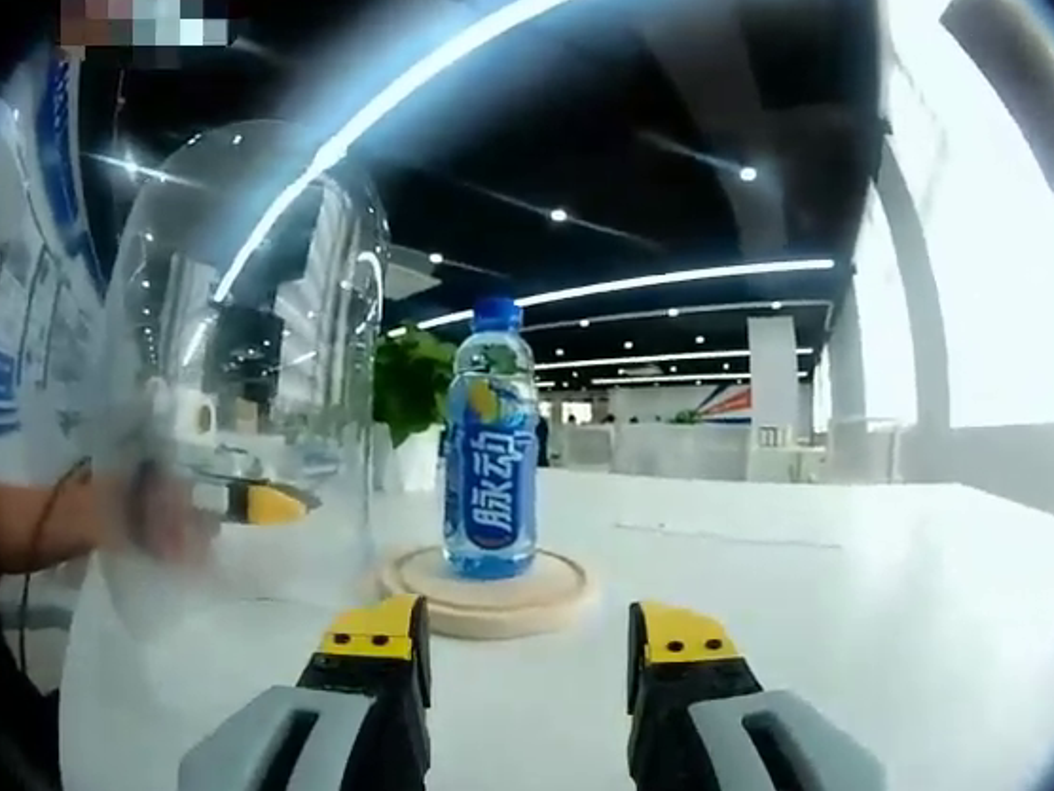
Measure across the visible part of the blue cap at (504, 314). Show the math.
Physical span: about 3.6 cm
Endpoints: (474, 314), (522, 314)
Span in pixels = 522 - 474 = 48 px
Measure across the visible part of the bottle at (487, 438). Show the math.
Physical span: about 6.4 cm
Endpoints: (445, 438), (534, 440)
Span in pixels = sqrt((534 - 445)^2 + (440 - 438)^2) = 89 px
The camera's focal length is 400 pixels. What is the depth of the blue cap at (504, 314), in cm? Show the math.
Distance from the camera = focal length * physical span / span in pixels = 400 * 3.6 / 48 = 30.0 cm
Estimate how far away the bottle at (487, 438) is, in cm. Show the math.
Distance from the camera = focal length * physical span / span in pixels = 400 * 6.4 / 89 = 28.8 cm
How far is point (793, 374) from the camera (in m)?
4.265
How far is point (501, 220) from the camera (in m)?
3.295
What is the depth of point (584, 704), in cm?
14.2
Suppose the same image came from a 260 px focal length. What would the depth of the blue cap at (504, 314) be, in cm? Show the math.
Distance from the camera = focal length * physical span / span in pixels = 260 * 3.6 / 48 = 19.5 cm
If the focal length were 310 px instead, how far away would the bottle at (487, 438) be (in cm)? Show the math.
Distance from the camera = focal length * physical span / span in pixels = 310 * 6.4 / 89 = 22.3 cm
